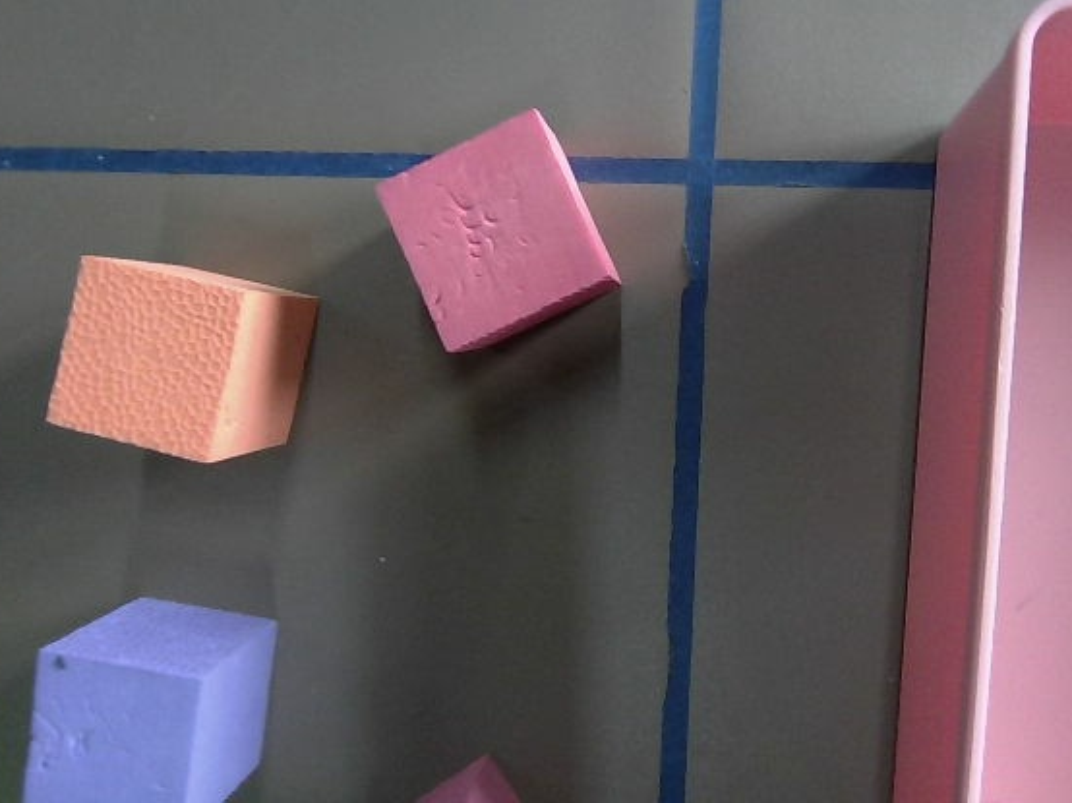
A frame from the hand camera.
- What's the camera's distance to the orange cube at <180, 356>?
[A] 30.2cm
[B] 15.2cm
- A
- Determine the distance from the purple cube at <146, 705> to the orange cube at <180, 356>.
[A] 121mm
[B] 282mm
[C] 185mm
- A
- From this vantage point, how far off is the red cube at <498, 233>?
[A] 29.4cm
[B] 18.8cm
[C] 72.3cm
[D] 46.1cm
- A
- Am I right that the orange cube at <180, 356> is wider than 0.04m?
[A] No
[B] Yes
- B
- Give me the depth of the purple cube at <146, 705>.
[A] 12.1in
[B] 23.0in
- A
